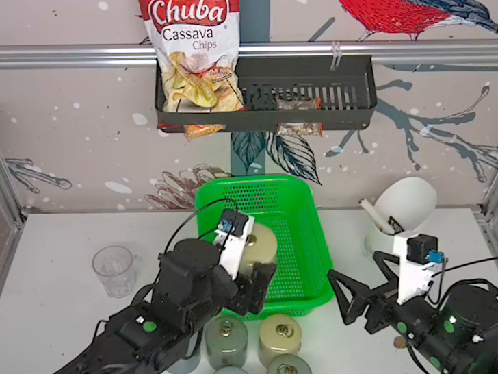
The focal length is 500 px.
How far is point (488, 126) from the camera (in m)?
1.12
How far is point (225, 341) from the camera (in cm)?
91.0
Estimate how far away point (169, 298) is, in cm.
58.4
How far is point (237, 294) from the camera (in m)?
0.69
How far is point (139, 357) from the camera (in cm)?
53.9
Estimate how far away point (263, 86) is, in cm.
106.1
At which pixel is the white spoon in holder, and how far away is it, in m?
(364, 203), 1.040 m
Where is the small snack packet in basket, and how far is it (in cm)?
(297, 127), 90.5 cm
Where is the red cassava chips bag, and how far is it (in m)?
(194, 25), 0.834 m
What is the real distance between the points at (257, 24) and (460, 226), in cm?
68.5
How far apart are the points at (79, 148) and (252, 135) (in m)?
0.39
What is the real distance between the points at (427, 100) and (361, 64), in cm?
22.9
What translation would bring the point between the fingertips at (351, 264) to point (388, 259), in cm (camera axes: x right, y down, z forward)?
5.5, -0.6, 0.1
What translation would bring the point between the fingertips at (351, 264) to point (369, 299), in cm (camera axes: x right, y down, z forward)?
0.3, 4.5, -8.6
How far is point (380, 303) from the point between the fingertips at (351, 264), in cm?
10.9
